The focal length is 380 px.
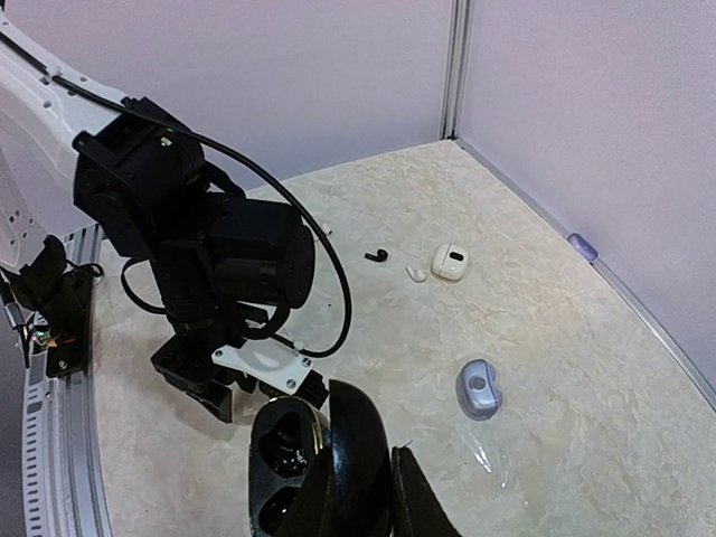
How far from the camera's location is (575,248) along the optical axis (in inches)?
20.93

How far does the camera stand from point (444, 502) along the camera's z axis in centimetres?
30.7

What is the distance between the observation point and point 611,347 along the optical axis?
1.347 ft

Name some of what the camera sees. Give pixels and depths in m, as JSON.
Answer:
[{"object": "grey case", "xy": [480, 387], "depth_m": 0.361}, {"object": "white case", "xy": [450, 261], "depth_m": 0.484}, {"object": "black case", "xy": [285, 449], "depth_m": 0.103}, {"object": "white bud", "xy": [414, 274], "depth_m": 0.498}, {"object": "small black bud", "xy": [379, 255], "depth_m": 0.517}]

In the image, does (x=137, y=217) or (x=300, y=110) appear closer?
(x=137, y=217)

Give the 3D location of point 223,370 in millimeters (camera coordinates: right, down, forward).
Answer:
(-111, 85, 291)

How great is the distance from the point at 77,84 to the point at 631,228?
2.103 ft

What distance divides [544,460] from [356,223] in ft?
1.346

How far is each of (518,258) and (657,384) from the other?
10.47 inches

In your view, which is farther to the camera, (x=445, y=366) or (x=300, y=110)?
(x=300, y=110)

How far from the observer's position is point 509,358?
410 mm

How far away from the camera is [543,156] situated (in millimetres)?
578

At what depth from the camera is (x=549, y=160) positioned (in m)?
0.568

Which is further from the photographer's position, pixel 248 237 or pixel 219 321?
pixel 219 321

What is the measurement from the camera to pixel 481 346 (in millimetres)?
423

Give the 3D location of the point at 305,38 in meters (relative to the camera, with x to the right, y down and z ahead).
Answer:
(-0.087, -0.373, 0.543)

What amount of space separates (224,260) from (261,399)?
0.212 metres

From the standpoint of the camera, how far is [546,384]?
384mm
